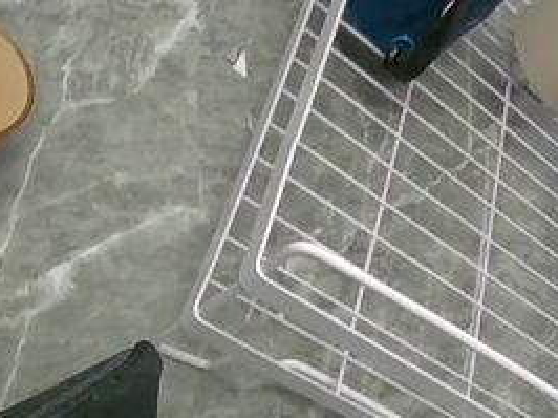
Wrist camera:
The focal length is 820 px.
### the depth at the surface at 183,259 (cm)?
44.5 cm

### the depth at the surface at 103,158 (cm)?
44.6 cm

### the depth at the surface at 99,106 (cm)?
45.8 cm

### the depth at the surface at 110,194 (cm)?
43.9 cm

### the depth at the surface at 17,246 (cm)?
40.1 cm

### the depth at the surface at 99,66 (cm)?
46.9 cm

